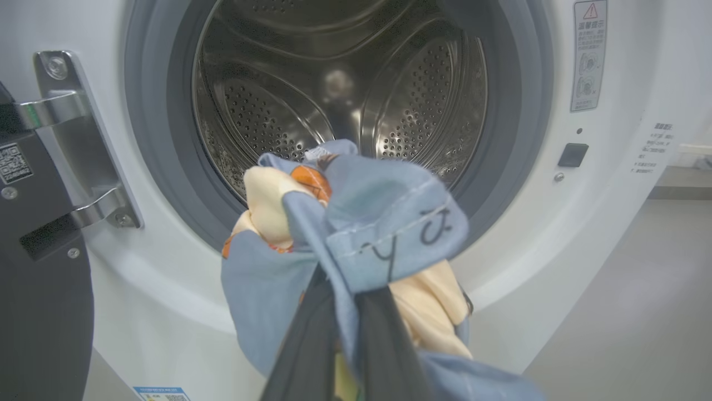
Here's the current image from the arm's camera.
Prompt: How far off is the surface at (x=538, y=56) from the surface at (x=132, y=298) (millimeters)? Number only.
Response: 392

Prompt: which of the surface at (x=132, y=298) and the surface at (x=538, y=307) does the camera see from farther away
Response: surface at (x=538, y=307)

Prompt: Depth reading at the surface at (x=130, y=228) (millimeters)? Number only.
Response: 225

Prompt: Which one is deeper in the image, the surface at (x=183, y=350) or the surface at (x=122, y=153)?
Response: surface at (x=183, y=350)

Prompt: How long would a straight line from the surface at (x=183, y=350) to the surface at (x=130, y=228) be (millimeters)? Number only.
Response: 158

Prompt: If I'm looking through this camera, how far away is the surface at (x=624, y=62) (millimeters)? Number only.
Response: 190

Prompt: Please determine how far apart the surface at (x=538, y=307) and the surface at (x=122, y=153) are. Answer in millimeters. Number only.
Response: 433

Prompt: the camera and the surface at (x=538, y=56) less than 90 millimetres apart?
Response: no

